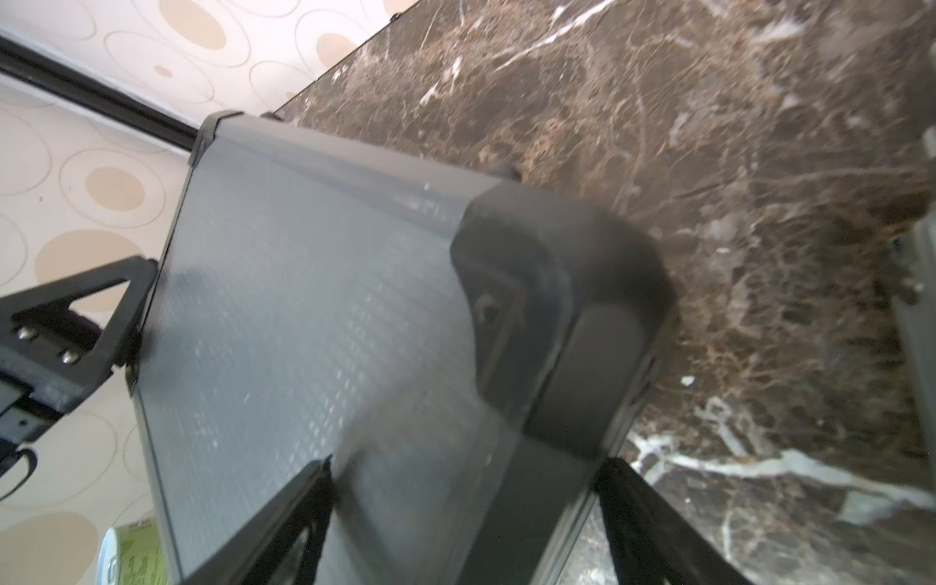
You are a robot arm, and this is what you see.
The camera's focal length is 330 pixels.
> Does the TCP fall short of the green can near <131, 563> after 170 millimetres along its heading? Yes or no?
No.
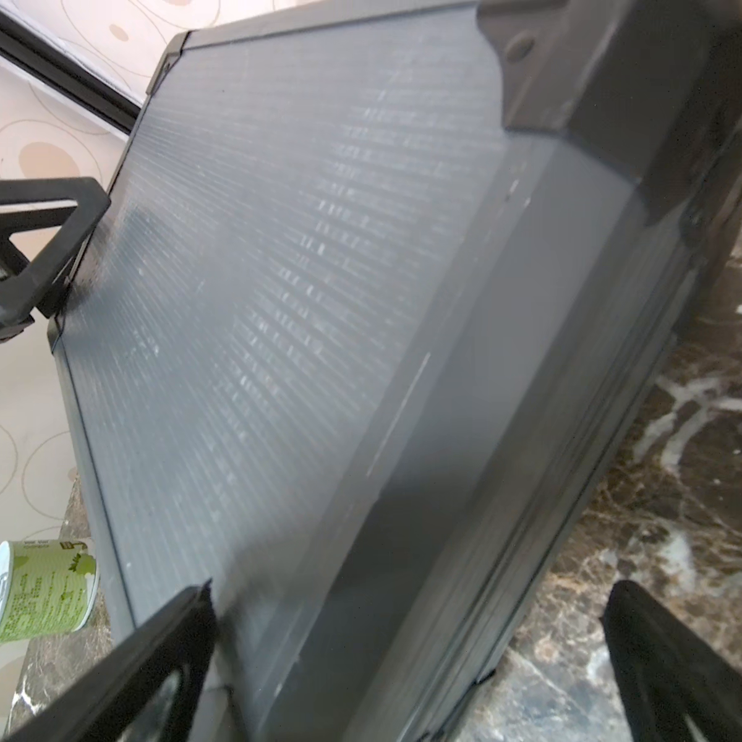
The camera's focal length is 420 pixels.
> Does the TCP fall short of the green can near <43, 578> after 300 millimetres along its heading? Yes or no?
No.
